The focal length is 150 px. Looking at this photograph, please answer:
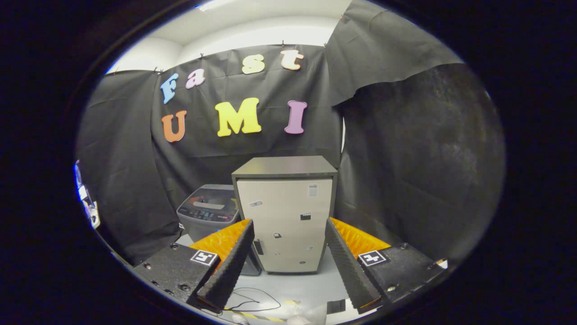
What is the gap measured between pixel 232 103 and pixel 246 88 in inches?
6.93

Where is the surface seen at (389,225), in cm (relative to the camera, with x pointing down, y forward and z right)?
(39.6, 59.9, 53.7)

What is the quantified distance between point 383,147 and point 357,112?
33.0 cm

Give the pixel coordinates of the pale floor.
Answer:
[293, 284]

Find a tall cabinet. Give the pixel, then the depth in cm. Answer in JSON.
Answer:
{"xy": [285, 216], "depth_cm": 58.9}

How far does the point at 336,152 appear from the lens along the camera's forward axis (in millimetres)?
1062

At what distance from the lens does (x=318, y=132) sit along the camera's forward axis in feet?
3.52

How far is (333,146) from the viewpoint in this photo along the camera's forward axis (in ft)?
3.47

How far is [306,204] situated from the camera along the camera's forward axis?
1.859 feet

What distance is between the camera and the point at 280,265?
0.71 meters

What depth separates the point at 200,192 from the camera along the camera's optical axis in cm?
80.8

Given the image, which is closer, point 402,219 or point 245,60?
point 402,219

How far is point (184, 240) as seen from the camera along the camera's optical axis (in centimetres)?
78.5

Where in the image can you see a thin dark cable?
(252,300)

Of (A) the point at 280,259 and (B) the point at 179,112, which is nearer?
(A) the point at 280,259

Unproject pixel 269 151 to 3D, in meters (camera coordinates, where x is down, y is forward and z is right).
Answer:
(-0.109, 1.110, -0.180)

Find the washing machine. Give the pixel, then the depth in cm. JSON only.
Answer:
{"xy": [209, 212], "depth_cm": 63.9}

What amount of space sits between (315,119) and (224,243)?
1.09m

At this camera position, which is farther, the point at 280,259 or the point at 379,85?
the point at 280,259

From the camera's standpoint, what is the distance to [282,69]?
3.016ft

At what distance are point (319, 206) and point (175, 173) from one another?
1.34 meters
